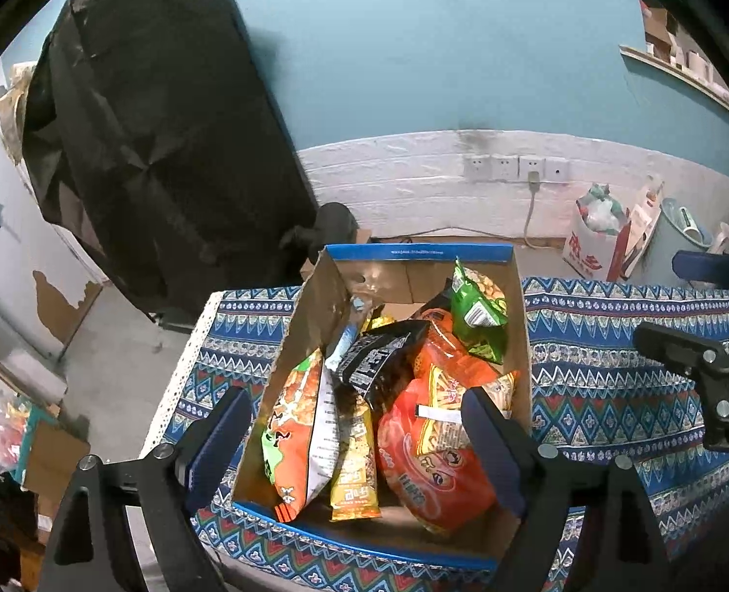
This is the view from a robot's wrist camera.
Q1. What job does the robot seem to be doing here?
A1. Handling packaged snacks in a box

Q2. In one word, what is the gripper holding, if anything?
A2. Nothing

Q3. Depth of the point at (x=190, y=385) minus depth of the green bag near (x=481, y=315)?
A3. Depth difference is 0.156 metres.

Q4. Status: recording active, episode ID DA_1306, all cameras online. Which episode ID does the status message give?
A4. DA_1306

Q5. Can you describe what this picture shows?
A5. An open cardboard box full of colourful snack packets sits on a blue patterned cloth, with dark robot grippers around it and a pale blue and white wall behind.

